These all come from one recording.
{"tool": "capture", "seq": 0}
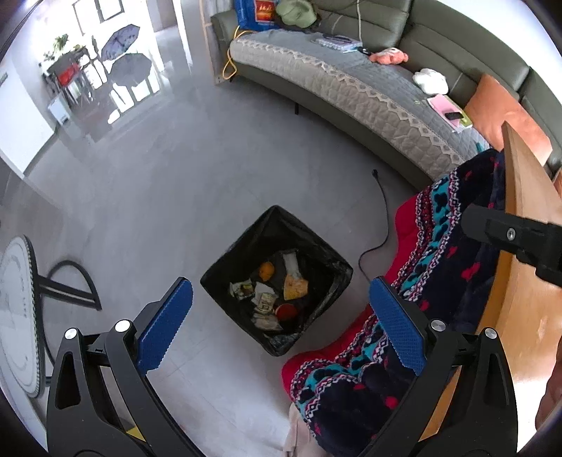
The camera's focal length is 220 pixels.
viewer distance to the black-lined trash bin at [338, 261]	0.622 meters
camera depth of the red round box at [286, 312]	0.706 meters
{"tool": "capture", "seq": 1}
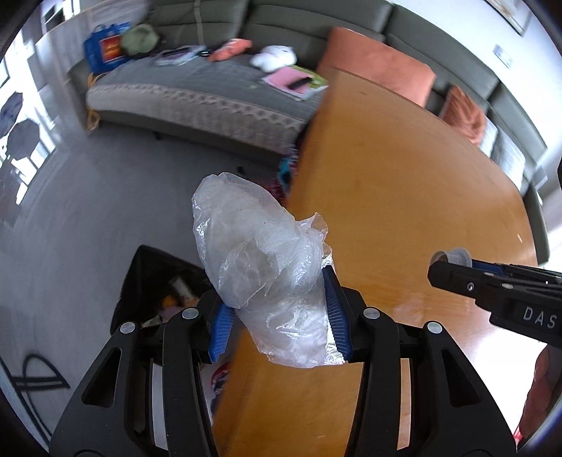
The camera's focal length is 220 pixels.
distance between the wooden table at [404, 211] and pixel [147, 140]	1.387 meters
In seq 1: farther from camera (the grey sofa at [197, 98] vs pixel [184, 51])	pixel [184, 51]
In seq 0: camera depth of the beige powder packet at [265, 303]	0.726 meters
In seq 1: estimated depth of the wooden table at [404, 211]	0.237 meters
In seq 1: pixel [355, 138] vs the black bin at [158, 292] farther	the black bin at [158, 292]
